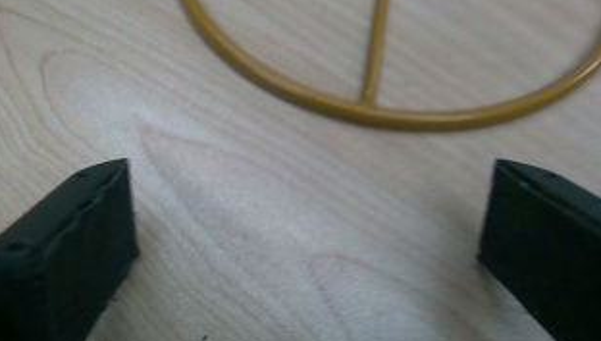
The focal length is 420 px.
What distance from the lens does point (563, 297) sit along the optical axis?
7.2 centimetres

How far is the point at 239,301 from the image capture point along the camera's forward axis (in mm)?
96

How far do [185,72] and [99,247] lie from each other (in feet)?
0.220

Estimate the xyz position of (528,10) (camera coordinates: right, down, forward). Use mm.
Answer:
(75, -53, 141)

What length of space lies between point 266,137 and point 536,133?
78 millimetres

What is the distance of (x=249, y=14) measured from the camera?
0.132 meters

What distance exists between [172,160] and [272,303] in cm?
4.5

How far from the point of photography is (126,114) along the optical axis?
0.377 feet

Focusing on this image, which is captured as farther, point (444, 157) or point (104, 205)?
point (444, 157)

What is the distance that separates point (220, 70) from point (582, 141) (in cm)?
10.7

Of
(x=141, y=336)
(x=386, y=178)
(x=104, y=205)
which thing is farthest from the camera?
(x=386, y=178)

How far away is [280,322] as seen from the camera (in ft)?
0.313

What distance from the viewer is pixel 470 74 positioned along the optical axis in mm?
128

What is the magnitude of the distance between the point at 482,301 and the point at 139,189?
0.089 m

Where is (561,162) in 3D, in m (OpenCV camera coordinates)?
(0.072, -0.002, 0.121)

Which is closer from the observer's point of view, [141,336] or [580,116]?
[141,336]

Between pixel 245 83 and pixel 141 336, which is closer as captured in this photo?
pixel 141 336

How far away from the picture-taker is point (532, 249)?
78mm

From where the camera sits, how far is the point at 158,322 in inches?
3.66

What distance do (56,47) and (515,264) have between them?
13.5 cm

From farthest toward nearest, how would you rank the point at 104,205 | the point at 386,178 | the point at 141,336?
the point at 386,178, the point at 141,336, the point at 104,205

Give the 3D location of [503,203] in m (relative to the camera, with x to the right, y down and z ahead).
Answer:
(0.039, 0.006, 0.084)

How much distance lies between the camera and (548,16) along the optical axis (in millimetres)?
140
